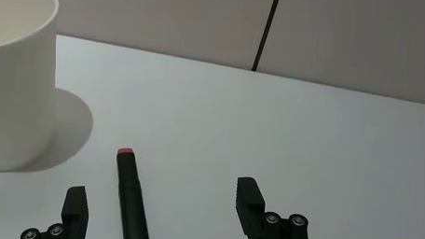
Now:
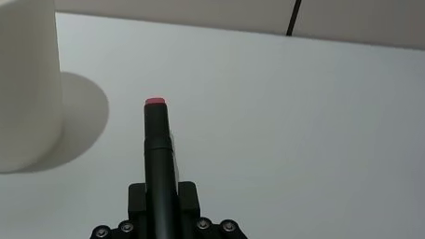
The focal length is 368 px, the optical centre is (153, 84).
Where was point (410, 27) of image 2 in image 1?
[355, 71]
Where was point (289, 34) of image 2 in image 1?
[254, 68]
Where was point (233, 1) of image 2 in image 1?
[208, 37]
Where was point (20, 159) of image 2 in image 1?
[15, 160]
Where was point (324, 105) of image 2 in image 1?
[275, 132]
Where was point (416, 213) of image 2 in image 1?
[335, 226]
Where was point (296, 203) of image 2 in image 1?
hidden
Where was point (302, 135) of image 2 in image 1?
[252, 157]
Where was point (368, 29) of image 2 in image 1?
[320, 70]
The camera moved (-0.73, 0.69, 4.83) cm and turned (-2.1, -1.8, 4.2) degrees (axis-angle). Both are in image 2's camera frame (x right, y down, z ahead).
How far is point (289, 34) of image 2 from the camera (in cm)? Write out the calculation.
Match in image 1: (254, 68)
Lens distortion: small
Without the rotation = (254, 68) rotated by (2.1, 1.8, -4.2) degrees = (265, 46)
Disparity in x = 265 − 289 = -24 px
Pixels from centre = 265 − 153 = 112 px
Depth = (focal length × move right − pixels from centre × move ahead) ÷ disparity = (368 × (-0.73) − 112 × 4.83) ÷ (-24) = (-268.64 − 540.96) ÷ (-24) = -809.6 ÷ (-24) = 33.7 cm
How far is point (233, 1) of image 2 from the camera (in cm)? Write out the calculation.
Match in image 1: (208, 37)
Lens distortion: small
Without the rotation = (208, 37) rotated by (2.1, 1.8, -4.2) degrees = (216, 19)
Disparity in y = 19 − 1 = 18 px
Pixels from centre = 19 − 84 = -65 px
Depth = (focal length × move down − pixels from centre × move ahead) ÷ disparity = (368 × 0.69 − (-65) × 4.83) ÷ 18 = (253.92 − (-313.95)) ÷ 18 = 567.87 ÷ 18 = 31.5 cm
